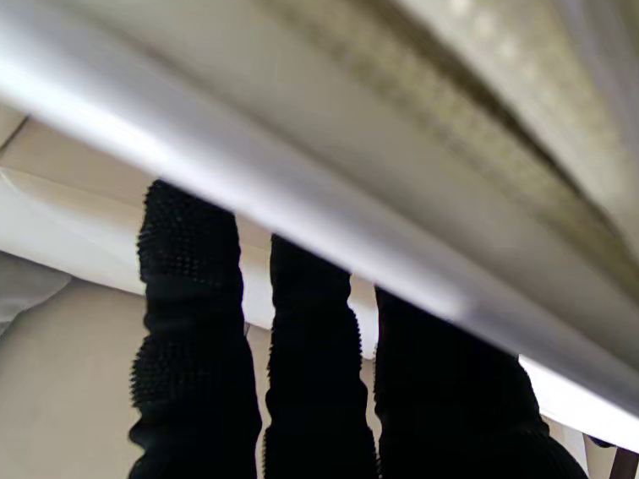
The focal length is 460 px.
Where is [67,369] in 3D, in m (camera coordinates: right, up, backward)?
(-0.205, -0.108, -0.418)

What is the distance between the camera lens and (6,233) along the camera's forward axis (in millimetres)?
421

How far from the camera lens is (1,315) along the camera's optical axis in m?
0.417

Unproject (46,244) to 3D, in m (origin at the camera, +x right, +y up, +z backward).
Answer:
(-0.223, -0.005, -0.424)

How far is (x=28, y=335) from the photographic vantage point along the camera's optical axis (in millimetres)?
422

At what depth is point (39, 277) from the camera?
436 millimetres

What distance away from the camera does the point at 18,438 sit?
395 millimetres

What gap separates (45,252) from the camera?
0.427 m

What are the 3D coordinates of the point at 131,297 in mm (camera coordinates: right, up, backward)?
(-168, -54, -454)

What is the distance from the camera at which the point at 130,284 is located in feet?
1.468

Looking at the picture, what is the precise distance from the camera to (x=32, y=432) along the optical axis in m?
0.397

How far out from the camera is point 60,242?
42.4 cm
